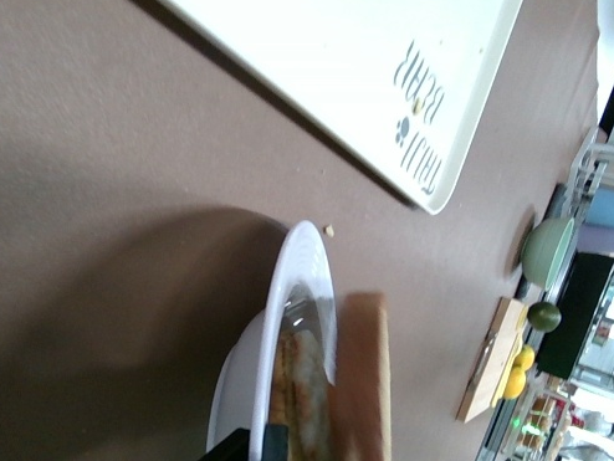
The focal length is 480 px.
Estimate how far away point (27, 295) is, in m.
0.153
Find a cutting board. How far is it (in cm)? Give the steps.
Location: (502, 343)
Opposite edges: (475, 416), (519, 301)
Size in the image = √((519 - 475)² + (416 - 301)²) = 123 px
True size ≈ 23.9 cm
Depth = focal length · true size / size in the image = 480 · 23.9 / 123 = 93.3 cm
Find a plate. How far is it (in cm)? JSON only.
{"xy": [301, 287], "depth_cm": 21.7}
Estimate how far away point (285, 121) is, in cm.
22.7
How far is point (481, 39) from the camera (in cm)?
38.1
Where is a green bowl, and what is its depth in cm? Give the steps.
Location: (547, 244)
Opposite edges: (532, 282), (556, 218)
Size in the image = √((556 - 532)² + (282 - 218)²) = 68 px
True size ≈ 11.7 cm
Depth = focal length · true size / size in the image = 480 · 11.7 / 68 = 82.6 cm
